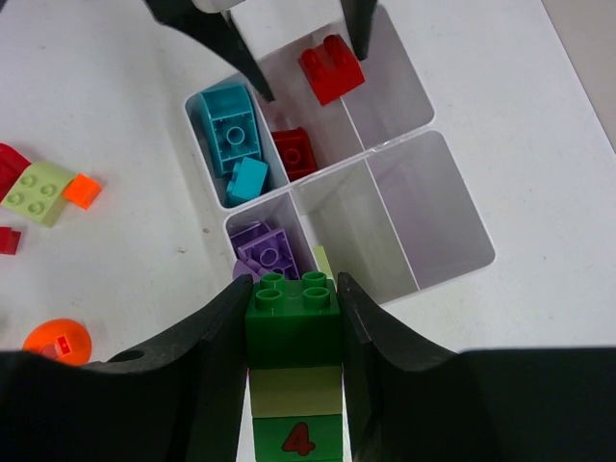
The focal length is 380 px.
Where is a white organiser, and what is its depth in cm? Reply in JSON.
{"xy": [395, 245], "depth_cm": 24.8}
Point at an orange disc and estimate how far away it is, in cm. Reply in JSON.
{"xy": [63, 341], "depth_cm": 27.6}
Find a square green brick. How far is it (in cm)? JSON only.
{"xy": [292, 315], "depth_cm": 12.3}
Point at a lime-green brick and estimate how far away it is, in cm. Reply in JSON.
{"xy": [35, 197], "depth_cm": 28.9}
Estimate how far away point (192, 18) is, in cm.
15.8
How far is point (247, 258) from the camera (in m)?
0.247
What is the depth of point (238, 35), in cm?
18.5
